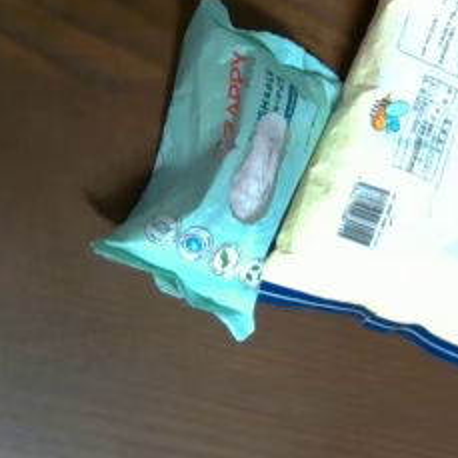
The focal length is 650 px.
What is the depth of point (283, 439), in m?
0.316
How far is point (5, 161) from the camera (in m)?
0.265
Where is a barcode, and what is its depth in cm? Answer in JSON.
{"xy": [369, 205], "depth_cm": 26.8}
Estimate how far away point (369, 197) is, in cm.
26.8
